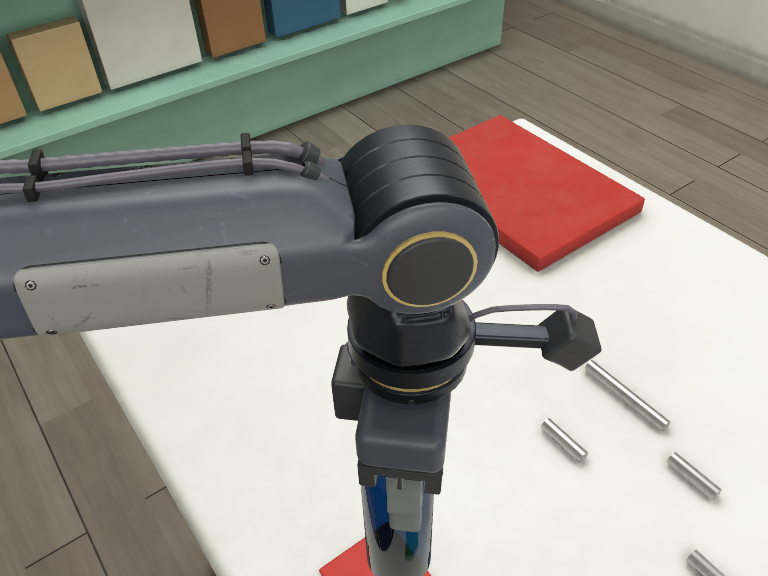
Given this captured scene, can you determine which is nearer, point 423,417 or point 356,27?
point 423,417

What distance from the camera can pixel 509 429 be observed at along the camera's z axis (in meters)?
0.840

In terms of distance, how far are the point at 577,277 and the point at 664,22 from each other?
9.200 ft

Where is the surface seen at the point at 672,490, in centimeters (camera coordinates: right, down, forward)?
(32.2, 22.6, 77.6)

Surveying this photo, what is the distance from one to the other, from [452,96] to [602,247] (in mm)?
2080

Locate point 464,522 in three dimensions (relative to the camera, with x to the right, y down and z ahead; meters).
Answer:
(0.087, 0.255, 0.755)

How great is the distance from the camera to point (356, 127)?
284.6 cm

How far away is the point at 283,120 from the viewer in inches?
111.38

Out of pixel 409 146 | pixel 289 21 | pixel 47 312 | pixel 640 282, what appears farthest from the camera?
pixel 289 21

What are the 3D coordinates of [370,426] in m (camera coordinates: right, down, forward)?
(-0.007, 0.073, 0.365)

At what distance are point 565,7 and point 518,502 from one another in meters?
3.461

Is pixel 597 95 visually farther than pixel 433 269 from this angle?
Yes

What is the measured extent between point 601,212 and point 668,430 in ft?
1.275

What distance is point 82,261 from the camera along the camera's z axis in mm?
273

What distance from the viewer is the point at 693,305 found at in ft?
3.225

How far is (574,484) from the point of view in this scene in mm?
785

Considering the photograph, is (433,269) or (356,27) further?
(356,27)

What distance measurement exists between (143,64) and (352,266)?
7.709 ft

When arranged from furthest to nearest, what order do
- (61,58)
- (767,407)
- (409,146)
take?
(61,58) > (767,407) > (409,146)

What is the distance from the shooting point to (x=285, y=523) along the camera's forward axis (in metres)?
0.760

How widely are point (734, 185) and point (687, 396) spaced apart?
191.2 cm

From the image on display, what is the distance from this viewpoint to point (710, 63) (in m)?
3.169

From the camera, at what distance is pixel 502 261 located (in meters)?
1.061
